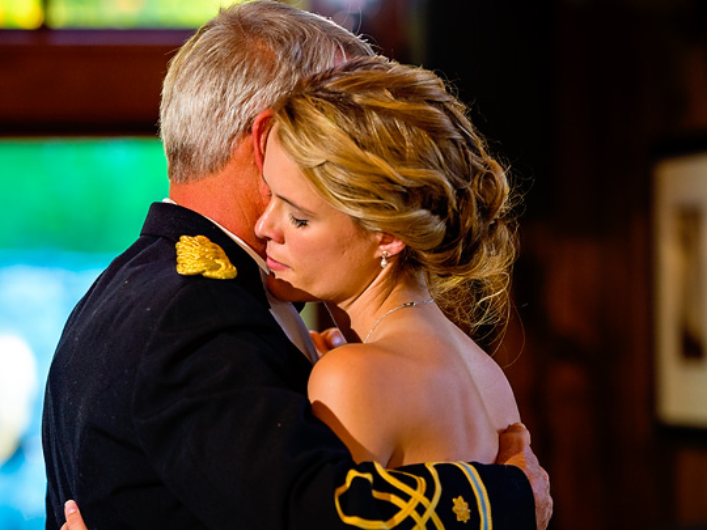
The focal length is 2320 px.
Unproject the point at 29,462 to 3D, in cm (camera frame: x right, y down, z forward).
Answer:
(-134, 82, 954)

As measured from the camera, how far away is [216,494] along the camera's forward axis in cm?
239

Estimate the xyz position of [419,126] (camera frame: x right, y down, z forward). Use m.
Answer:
(0.08, -0.16, 2.74)

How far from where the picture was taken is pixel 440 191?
2.82 m

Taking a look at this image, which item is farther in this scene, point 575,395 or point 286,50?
point 575,395

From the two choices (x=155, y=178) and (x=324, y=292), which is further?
(x=155, y=178)

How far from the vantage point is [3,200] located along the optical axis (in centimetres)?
951

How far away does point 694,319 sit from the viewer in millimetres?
8565

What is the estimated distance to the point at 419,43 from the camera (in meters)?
9.01

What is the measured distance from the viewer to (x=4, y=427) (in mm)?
9507

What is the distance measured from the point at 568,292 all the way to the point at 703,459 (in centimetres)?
162

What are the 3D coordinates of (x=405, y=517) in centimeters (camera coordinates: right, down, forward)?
(5, 27, 243)

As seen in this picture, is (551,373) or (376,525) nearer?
(376,525)

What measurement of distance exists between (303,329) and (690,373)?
5561mm

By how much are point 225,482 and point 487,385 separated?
2.41ft

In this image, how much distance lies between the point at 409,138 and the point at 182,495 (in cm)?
52

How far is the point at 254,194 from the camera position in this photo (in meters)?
3.08

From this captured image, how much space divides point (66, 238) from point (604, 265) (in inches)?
92.1

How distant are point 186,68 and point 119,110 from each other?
6293 mm

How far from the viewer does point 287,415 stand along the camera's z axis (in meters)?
2.37

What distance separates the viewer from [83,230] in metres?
9.59

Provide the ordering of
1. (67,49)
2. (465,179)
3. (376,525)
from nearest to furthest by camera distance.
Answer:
(376,525)
(465,179)
(67,49)

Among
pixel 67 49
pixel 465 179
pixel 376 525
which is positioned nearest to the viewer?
pixel 376 525
